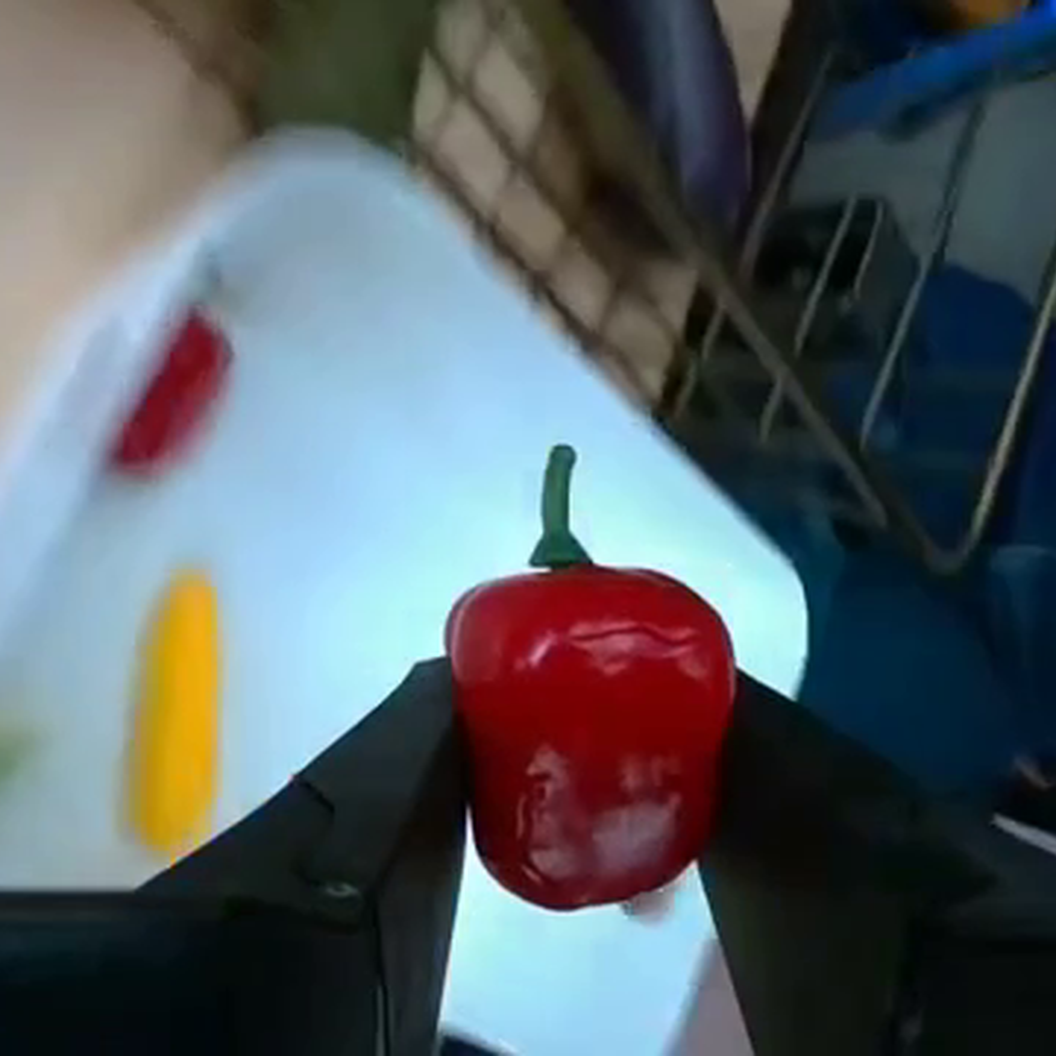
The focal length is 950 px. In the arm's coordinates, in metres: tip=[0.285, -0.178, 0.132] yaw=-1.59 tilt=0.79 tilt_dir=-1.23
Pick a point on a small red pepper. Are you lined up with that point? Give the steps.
Small red pepper: pixel (596, 731)
Going straight down, the gripper lands at: (94, 584)
Offset right in the picture ≈ -0.015 m (measured in the arm's xy plane; from this camera angle, the point appears right of the landing spot)
Offset up in the picture ≈ 0.005 m (measured in the arm's xy plane; from this camera angle, the point appears below the landing spot)
Picture right, in the arm's axes = (cos(yaw), sin(yaw)) = (cos(-1.59), sin(-1.59)) = (-0.019, -1.000)
Picture up, in the arm's axes = (-sin(yaw), cos(yaw)) = (1.000, -0.019)
Move = offset right · picture right + offset up · picture up = -0.015 · (-0.019, -1.000) + 0.005 · (1.000, -0.019) = (0.005, 0.015) m
New position = tip + move = (0.285, -0.178) + (0.005, 0.015) = (0.290, -0.163) m
Distance to move = √(0.005² + 0.015²) = 0.016 m
Lined up (within 0.02 m)? 0.016 < 0.02, so yes
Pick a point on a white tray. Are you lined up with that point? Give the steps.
White tray: pixel (391, 382)
Going straight down, the gripper lands at: (94, 584)
Offset right in the picture ≈ 0.077 m
Offset up in the picture ≈ 0.045 m
Picture right, in the arm's axes = (cos(yaw), sin(yaw)) = (cos(-1.59), sin(-1.59)) = (-0.019, -1.000)
Picture up, in the arm's axes = (-sin(yaw), cos(yaw)) = (1.000, -0.019)
Move = offset right · picture right + offset up · picture up = 0.077 · (-0.019, -1.000) + 0.045 · (1.000, -0.019) = (0.044, -0.078) m
New position = tip + move = (0.285, -0.178) + (0.044, -0.078) = (0.329, -0.256) m
Distance to move = √(0.044² + (-0.078)²) = 0.090 m
Lined up (within 0.02 m)? 0.090 ≥ 0.02, so no
